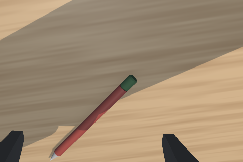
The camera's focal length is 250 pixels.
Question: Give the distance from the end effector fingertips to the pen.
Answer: ~3.1 inches

